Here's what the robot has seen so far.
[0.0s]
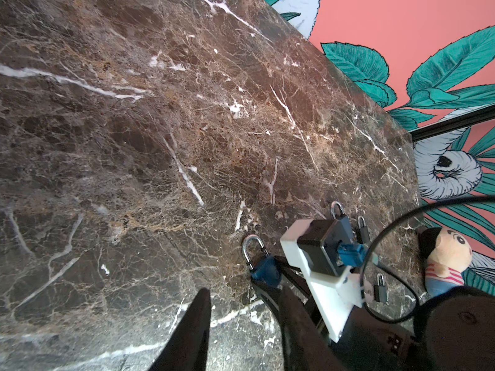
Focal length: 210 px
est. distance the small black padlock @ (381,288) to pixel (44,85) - 58.0 centimetres
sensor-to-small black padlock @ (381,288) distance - 42.7 centimetres
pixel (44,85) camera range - 17.9 centimetres
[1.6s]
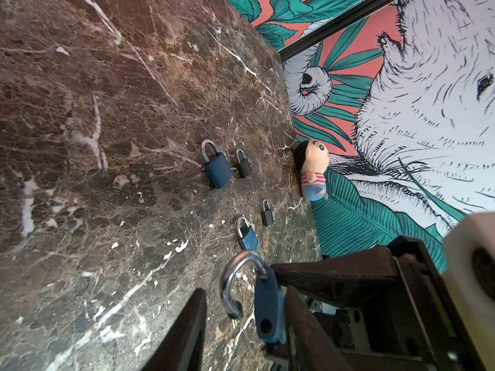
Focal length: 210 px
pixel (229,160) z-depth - 37.4 centimetres
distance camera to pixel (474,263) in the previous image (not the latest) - 61.5 centimetres
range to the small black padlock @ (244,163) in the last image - 39.4 centimetres
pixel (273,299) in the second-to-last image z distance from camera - 24.0 centimetres
